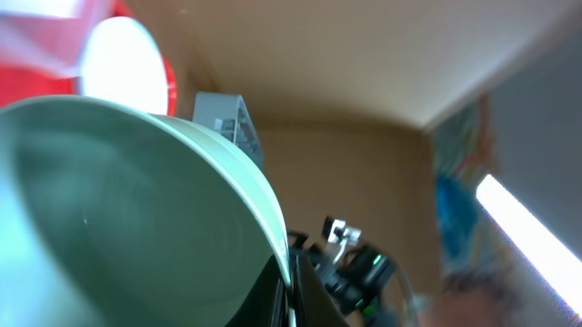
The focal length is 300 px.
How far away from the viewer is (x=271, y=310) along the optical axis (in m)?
0.061

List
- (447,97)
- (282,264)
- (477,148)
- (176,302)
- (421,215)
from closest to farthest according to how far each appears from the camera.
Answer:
(282,264) < (176,302) < (447,97) < (421,215) < (477,148)

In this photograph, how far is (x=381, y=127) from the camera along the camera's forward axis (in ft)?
3.839

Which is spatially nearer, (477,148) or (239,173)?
(239,173)

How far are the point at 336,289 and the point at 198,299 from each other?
44.0 cm

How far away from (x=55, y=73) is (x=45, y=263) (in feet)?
0.810

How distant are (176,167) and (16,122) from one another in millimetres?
51

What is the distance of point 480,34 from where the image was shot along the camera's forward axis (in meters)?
0.652

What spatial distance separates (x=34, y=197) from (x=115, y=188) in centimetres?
2.7

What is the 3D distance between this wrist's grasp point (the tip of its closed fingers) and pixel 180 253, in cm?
6.3

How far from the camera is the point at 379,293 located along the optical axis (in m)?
0.540

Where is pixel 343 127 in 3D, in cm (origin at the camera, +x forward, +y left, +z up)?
(117.7, -20.5, 14.7)

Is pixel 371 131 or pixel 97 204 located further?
pixel 371 131

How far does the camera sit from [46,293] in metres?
0.110

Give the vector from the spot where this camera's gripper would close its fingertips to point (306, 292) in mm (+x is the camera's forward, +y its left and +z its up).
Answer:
(-28, -4, 4)

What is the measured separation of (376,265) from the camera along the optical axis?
54.1 centimetres

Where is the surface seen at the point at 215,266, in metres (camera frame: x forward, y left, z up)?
(0.132, 0.034, -0.046)

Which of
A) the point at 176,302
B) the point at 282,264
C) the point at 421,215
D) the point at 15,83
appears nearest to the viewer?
the point at 282,264

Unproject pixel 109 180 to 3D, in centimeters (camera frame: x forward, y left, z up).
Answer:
(12.5, 7.8, -0.7)

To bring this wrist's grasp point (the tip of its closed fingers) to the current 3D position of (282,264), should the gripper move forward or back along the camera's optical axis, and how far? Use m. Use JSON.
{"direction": "back", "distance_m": 0.017}

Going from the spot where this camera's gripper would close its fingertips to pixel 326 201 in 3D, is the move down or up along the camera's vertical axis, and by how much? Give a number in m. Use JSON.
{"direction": "down", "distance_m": 0.110}

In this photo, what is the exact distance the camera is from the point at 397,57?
2.426ft

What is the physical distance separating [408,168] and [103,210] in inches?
47.25

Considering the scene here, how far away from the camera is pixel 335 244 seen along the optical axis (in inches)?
20.91

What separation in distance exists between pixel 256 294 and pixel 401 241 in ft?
3.859

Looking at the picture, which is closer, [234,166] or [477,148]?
[234,166]

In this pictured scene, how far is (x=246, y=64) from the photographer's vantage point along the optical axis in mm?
778
